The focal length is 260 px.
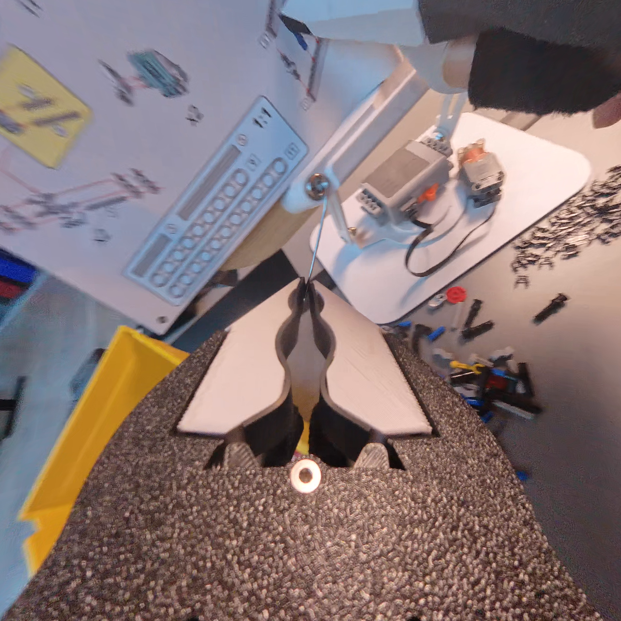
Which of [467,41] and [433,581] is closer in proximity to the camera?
[433,581]

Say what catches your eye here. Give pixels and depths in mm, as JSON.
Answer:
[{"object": "white book stand", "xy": [366, 124], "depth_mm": 114}, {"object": "white board", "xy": [537, 161], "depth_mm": 232}, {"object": "bolt", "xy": [315, 189], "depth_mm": 121}, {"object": "open instruction booklet", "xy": [168, 151], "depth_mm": 110}, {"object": "yellow bin", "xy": [101, 420], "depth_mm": 296}, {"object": "grey battery box", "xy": [403, 181], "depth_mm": 246}]

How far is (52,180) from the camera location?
103 millimetres

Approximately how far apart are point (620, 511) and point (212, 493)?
9.09 inches

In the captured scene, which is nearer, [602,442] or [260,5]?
[260,5]

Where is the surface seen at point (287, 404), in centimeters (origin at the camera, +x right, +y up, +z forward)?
(-0.6, -2.6, 7.2)

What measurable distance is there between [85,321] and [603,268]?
297.3cm

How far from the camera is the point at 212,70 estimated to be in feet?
0.340

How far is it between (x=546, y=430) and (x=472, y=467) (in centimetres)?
17.4

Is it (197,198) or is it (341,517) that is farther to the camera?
(197,198)

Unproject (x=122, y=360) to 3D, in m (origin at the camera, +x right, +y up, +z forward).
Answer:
(-0.217, -0.057, 0.301)

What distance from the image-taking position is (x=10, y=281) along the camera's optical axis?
3577 mm

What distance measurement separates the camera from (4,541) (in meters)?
1.665

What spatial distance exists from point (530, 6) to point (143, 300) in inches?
6.30

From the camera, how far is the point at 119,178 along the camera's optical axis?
0.108 m

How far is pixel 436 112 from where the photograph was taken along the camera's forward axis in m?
0.312

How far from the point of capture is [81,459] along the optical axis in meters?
0.289

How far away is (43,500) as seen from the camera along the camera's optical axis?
27.1 centimetres
